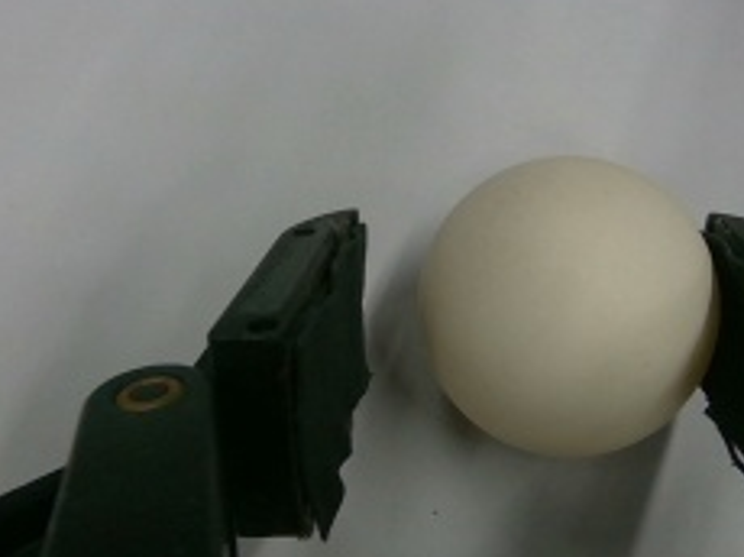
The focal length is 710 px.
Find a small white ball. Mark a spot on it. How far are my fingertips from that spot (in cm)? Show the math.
Where the fingertips would meet: pixel (525, 290), depth ≈ 11.4 cm
Small white ball: pixel (567, 296), depth ≈ 8.2 cm
Ahead = object depth - fingertip depth = 8.2 - 11.4 = -3.2 cm
Right of the fingertips ≈ 0.2 cm
Down from the fingertips ≈ -0.1 cm
Total distance = √(ahead² + right² + down²) = √((-3.2)² + 0.2² + (-0.1)²) = 3.2 cm
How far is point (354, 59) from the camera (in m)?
0.135
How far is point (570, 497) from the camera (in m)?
0.107
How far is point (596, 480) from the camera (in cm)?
10.8
